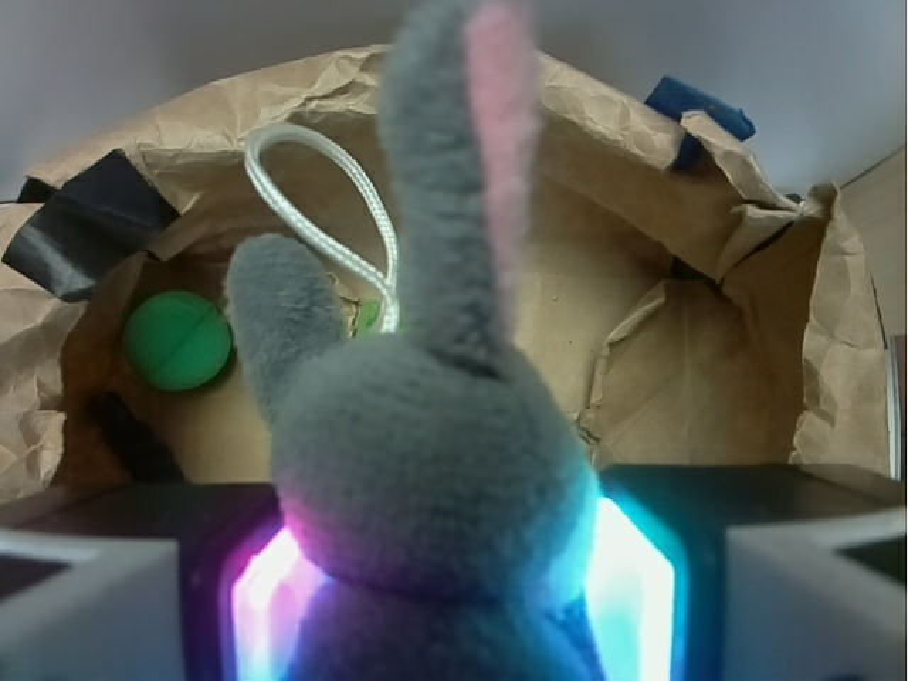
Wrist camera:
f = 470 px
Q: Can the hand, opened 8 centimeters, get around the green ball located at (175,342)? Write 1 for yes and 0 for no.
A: 1
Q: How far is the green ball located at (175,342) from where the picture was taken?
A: Roughly 176 millimeters from the viewpoint.
